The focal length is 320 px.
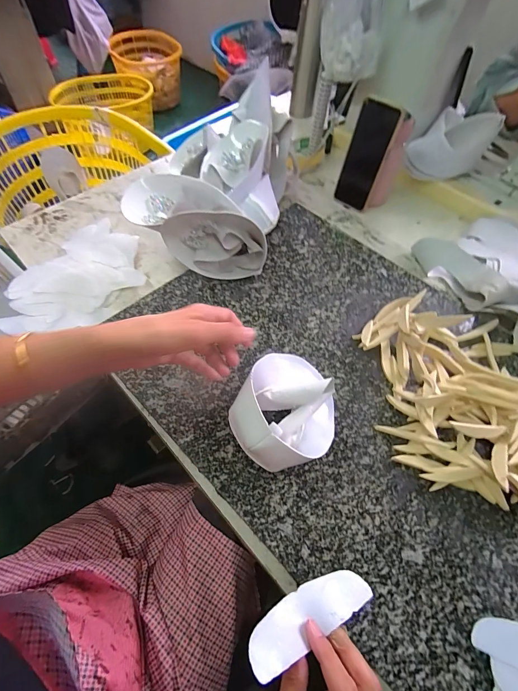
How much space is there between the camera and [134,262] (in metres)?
0.549

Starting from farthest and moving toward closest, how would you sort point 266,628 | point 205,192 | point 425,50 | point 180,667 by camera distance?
point 425,50
point 205,192
point 180,667
point 266,628

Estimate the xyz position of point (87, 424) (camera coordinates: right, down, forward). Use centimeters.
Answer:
(-64.6, 30.6, 110.7)

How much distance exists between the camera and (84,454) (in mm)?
1079

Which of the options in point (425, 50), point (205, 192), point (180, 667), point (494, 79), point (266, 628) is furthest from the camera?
point (494, 79)

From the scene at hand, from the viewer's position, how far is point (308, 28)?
83.9cm

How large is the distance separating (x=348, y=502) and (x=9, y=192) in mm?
1187

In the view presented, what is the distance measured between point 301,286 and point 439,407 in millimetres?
261

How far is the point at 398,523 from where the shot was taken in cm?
32.4

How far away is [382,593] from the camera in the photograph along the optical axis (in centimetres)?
28.3

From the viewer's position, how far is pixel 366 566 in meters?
0.297

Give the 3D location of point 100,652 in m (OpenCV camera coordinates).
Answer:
(-0.177, 0.343, 0.286)

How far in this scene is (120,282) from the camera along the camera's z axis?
519mm

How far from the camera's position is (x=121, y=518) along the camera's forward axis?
17.77 inches

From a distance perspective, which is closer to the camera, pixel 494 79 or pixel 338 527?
pixel 338 527

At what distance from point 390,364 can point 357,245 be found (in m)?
0.241

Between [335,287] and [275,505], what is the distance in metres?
0.344

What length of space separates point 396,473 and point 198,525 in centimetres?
26.3

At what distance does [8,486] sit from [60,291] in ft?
3.177

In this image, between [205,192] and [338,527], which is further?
[205,192]

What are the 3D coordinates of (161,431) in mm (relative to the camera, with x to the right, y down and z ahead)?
(-128, 116, 389)

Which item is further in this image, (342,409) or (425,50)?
(425,50)

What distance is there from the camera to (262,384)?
367 millimetres
